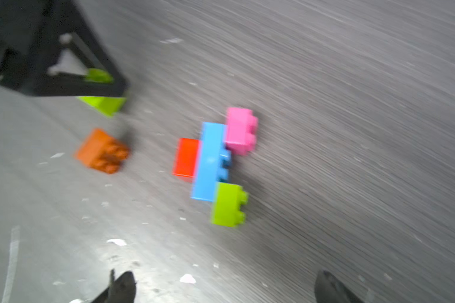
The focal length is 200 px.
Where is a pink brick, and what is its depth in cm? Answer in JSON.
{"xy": [242, 121], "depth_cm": 17.1}
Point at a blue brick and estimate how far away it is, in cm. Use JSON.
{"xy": [214, 157], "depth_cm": 16.4}
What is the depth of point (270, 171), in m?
0.191
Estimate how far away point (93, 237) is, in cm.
19.2
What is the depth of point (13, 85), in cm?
11.6
